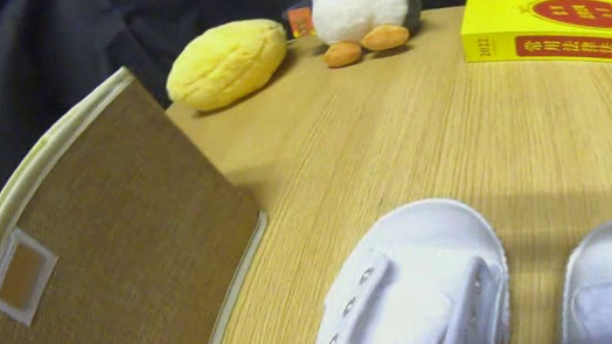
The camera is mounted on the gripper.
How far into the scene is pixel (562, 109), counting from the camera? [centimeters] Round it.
25 centimetres
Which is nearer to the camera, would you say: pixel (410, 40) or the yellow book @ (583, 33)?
The yellow book @ (583, 33)
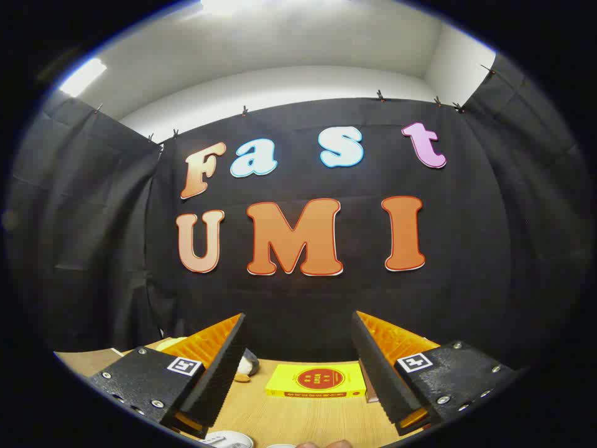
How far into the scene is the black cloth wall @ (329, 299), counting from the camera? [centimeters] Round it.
69 centimetres
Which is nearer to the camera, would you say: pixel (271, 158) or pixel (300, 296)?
Pixel (300, 296)
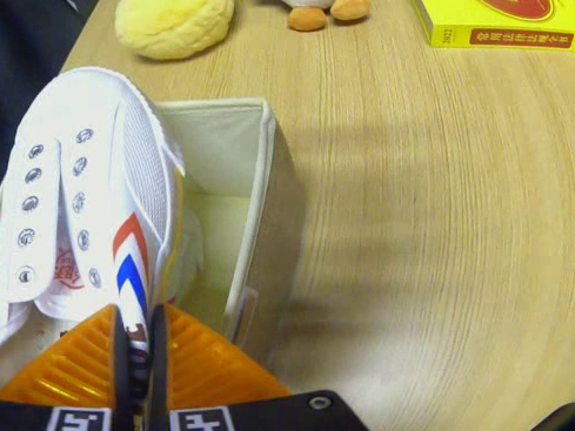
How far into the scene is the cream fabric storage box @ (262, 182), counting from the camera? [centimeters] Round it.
18 centimetres
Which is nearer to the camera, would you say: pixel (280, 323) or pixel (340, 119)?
Pixel (280, 323)
